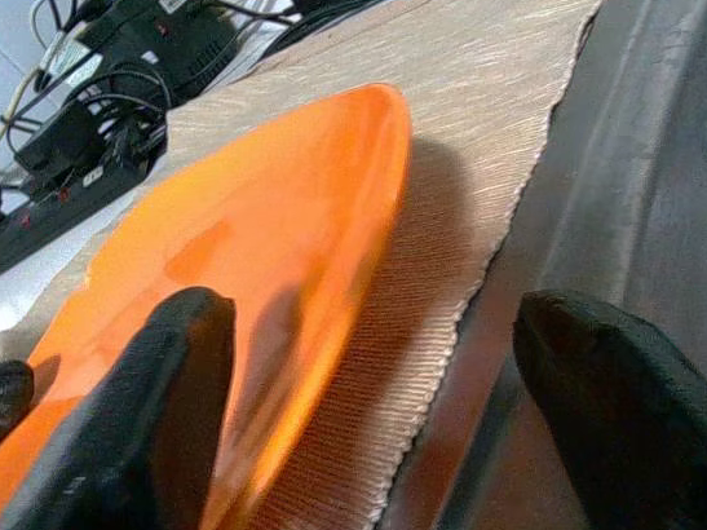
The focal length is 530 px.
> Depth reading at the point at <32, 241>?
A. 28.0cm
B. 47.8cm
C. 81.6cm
B
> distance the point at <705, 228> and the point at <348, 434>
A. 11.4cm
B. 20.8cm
A
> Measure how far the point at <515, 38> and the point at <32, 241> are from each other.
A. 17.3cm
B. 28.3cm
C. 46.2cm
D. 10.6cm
C
